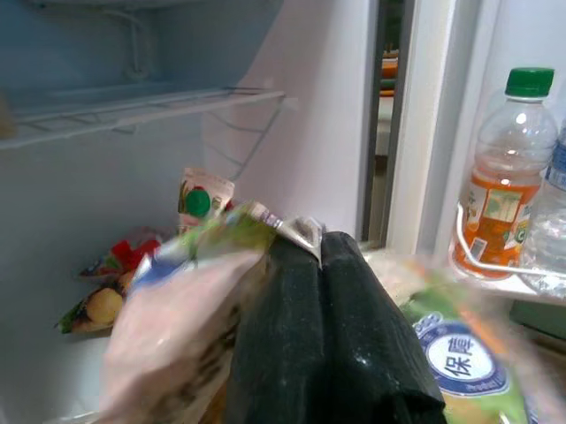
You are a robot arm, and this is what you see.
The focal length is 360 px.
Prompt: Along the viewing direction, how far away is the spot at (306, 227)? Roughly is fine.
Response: 92 millimetres.

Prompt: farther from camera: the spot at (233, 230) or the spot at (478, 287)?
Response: The spot at (478, 287).

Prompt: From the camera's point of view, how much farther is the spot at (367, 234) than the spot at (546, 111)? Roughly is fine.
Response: 129 millimetres.

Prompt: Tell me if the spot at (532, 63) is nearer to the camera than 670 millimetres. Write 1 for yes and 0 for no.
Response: 1

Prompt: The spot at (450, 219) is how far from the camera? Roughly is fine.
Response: 301 millimetres.

